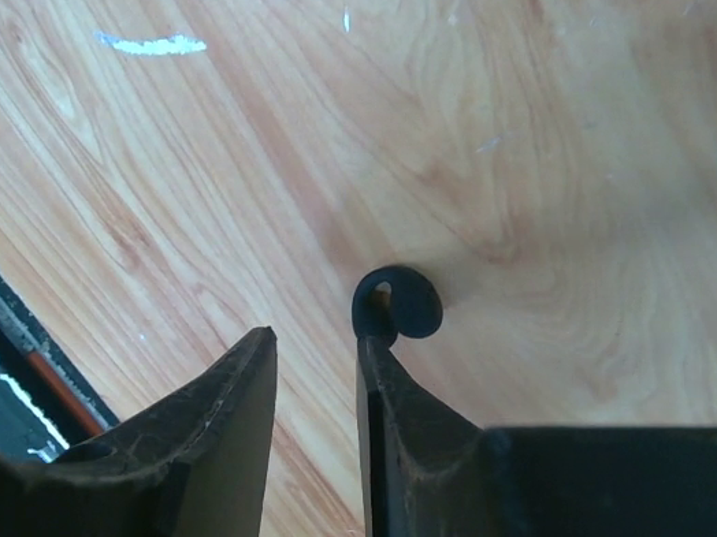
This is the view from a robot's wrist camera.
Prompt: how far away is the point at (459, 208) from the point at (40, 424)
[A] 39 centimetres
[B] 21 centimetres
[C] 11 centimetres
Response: [B]

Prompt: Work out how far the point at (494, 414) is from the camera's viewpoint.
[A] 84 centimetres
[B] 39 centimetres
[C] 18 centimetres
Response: [C]

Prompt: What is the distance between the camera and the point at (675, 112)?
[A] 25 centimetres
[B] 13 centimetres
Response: [B]

